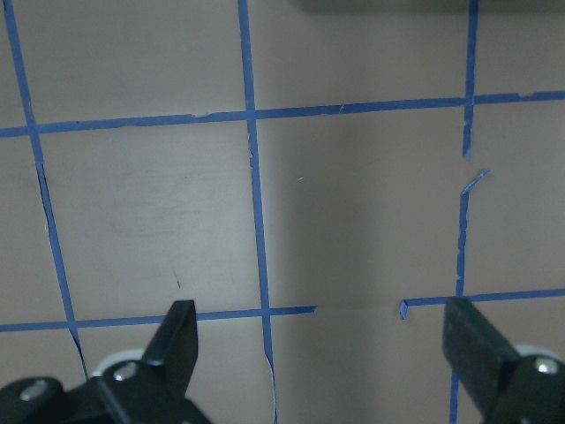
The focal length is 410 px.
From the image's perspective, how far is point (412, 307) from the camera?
50.7 centimetres

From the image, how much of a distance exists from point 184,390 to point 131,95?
386 millimetres

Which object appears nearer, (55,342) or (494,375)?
(494,375)

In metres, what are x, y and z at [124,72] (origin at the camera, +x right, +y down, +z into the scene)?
(-0.173, -0.145, 0.434)

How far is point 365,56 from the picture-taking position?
435mm

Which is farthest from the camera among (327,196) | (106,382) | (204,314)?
(204,314)

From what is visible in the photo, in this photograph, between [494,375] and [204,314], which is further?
[204,314]

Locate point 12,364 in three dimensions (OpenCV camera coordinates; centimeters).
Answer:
(-34.8, 19.4, 51.6)

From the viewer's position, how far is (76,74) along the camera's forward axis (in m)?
0.433

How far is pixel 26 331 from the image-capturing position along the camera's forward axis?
0.505 m

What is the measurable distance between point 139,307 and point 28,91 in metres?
0.270

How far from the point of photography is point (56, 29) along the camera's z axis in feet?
1.385

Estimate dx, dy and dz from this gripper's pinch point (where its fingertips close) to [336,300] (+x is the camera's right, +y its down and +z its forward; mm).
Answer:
(46, 72, 343)

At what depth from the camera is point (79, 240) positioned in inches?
18.79

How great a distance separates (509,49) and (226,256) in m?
0.384

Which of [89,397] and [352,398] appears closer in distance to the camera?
[89,397]

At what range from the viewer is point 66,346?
1.676 feet

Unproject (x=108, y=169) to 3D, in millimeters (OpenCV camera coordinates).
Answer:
(-201, -46, 458)

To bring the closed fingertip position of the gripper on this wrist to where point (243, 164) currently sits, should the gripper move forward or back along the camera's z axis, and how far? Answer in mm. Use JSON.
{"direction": "forward", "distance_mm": 301}

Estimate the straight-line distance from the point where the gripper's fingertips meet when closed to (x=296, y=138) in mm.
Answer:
318

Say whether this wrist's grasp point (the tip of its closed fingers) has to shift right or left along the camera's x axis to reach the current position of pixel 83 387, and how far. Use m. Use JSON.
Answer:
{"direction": "left", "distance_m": 0.063}

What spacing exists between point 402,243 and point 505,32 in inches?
9.88

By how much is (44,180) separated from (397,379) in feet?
1.602

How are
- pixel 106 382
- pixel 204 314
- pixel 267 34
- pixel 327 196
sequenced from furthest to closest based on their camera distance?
pixel 204 314
pixel 327 196
pixel 267 34
pixel 106 382

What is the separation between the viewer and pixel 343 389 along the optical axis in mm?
533

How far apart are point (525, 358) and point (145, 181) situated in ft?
1.396

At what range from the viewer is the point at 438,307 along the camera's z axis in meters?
0.508
